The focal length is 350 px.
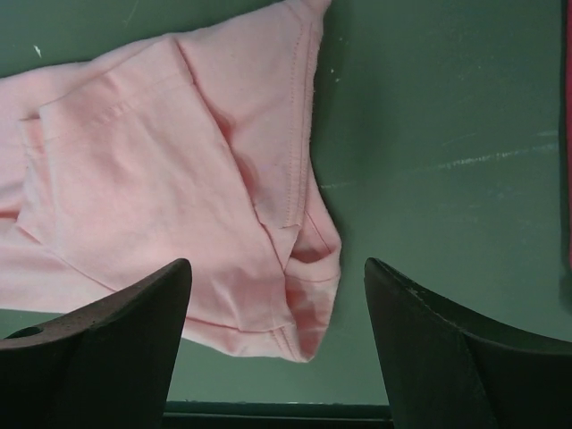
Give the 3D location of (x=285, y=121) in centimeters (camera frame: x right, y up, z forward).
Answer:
(0.0, 5.0, 18.2)

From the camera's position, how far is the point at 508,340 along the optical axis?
0.223ft

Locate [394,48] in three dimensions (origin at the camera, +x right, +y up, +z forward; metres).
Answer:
(0.053, 0.082, 0.169)

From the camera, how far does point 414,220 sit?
202 millimetres

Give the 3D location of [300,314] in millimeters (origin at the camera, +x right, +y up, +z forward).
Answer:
(10, -65, 235)

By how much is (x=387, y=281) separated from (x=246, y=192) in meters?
0.111

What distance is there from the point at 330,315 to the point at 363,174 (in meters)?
0.098

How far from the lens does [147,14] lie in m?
0.189

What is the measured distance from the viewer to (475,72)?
0.165 metres

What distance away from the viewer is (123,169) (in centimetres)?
21.9

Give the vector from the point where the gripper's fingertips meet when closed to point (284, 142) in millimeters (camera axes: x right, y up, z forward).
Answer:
(3, 61, 40)

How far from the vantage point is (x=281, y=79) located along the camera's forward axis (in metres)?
0.170

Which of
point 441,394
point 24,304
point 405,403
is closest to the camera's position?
point 441,394

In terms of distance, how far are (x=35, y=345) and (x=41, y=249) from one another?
0.782 ft

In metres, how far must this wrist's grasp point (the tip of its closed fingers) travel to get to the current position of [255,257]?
0.079

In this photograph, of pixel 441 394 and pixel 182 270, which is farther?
pixel 182 270

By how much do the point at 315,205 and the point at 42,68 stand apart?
0.620 ft

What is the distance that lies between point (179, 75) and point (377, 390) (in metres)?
0.254

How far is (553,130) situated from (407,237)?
0.289ft

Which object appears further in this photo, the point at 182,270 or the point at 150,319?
the point at 182,270

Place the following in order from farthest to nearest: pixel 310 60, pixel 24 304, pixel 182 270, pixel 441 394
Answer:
pixel 24 304
pixel 310 60
pixel 182 270
pixel 441 394

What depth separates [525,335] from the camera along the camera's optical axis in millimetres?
74

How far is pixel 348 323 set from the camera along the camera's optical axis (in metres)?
0.243

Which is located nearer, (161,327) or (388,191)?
(161,327)

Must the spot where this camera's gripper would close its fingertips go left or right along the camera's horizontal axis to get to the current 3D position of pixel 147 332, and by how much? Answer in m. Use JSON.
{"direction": "left", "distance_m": 0.036}

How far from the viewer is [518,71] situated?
0.161m

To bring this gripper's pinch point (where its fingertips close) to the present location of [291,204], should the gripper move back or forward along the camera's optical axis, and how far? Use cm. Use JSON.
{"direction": "forward", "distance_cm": 5.5}
